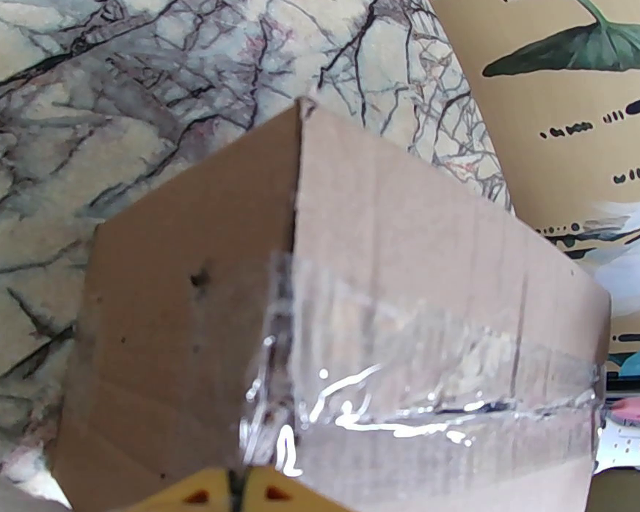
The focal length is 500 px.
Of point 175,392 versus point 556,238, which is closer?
point 175,392

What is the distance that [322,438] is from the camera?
9.5cm

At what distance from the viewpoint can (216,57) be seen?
11.30 inches

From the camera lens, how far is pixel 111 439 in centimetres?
13.6

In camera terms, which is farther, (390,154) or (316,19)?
(316,19)

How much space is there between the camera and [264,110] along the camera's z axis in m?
0.313

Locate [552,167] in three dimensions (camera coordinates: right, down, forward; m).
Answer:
(0.336, -0.120, 0.626)

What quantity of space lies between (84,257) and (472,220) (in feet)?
0.585

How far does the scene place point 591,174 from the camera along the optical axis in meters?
0.594

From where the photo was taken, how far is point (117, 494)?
0.406 feet

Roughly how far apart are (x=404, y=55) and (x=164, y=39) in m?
0.275

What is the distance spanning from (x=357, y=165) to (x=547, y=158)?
61.6 cm

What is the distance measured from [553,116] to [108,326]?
0.616 meters

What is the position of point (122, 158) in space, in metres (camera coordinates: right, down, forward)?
(-0.101, -0.051, 0.237)

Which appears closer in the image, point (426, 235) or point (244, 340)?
point (244, 340)

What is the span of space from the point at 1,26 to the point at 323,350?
22.7 centimetres

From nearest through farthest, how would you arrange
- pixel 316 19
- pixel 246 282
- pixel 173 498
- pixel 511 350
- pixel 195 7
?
pixel 173 498 < pixel 246 282 < pixel 511 350 < pixel 195 7 < pixel 316 19

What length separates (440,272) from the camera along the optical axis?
123 mm

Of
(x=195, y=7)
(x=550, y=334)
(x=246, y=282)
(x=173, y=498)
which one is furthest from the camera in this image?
(x=195, y=7)

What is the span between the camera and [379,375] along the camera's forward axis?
0.106 metres

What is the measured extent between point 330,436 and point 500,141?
641mm

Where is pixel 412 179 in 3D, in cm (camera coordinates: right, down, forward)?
(2.3, -1.9, 11.9)

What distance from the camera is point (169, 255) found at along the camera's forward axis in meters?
0.131
